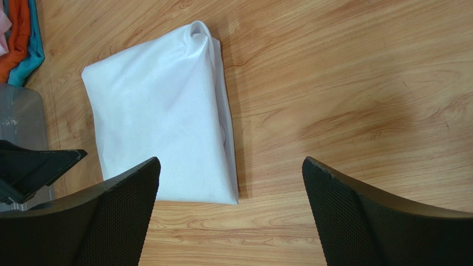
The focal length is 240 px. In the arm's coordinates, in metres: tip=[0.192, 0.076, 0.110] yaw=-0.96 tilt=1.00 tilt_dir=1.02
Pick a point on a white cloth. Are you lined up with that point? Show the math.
White cloth: pixel (156, 91)
Where the gripper would land, going straight down: (289, 148)
Offset right in the picture: about -0.160 m
Offset up in the picture: about 0.069 m
Picture right, in the arm's axes = (cos(yaw), sin(yaw)) = (cos(-0.96), sin(-0.96)) = (0.574, -0.819)
Picture up, in the arm's axes = (-sin(yaw), cos(yaw)) = (0.819, 0.574)
Move = offset right * picture right + offset up * picture up = -0.160 * (0.574, -0.819) + 0.069 * (0.819, 0.574) = (-0.035, 0.171) m
Goal = tip + move = (0.192, 0.076) + (-0.035, 0.171) = (0.157, 0.247) m
Length of the move = sqrt((-0.035)^2 + 0.171^2) = 0.175 m
Lined up (within 0.02 m)? 0.175 >= 0.02, so no
